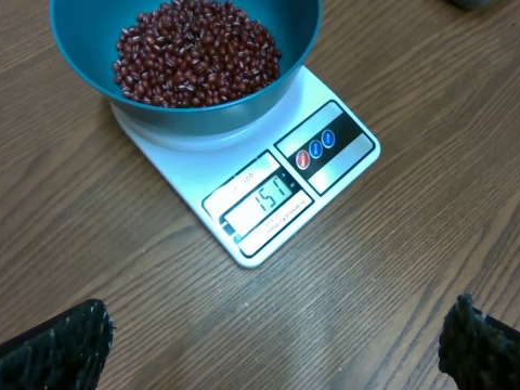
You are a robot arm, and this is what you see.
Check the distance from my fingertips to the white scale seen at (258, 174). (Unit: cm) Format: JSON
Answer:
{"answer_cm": 18}
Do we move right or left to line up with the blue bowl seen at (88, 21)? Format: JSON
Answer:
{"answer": "left"}
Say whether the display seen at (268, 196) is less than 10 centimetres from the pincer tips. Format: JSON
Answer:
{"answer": false}
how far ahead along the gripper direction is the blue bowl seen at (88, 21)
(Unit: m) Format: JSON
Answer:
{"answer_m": 0.20}
